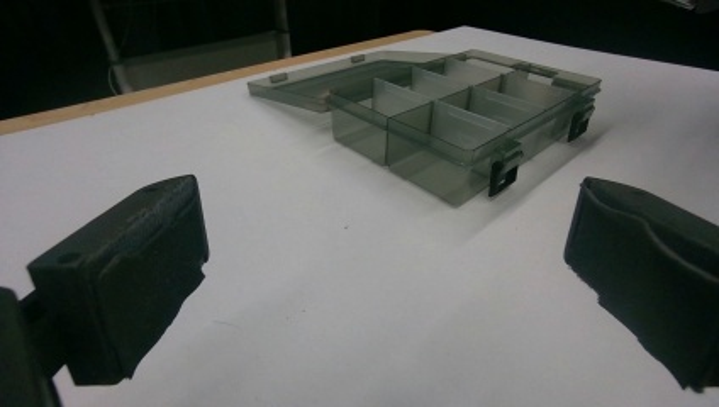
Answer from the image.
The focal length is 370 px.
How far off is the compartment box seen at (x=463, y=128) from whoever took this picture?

Along the camera's viewing axis, the compartment box seen at (x=463, y=128) is 25.9 cm out.

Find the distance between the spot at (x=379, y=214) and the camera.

The camera depth at the spot at (x=379, y=214) is 22.9 cm.

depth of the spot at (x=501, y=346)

In this image, the depth of the spot at (x=501, y=346) is roughly 15.6 cm.

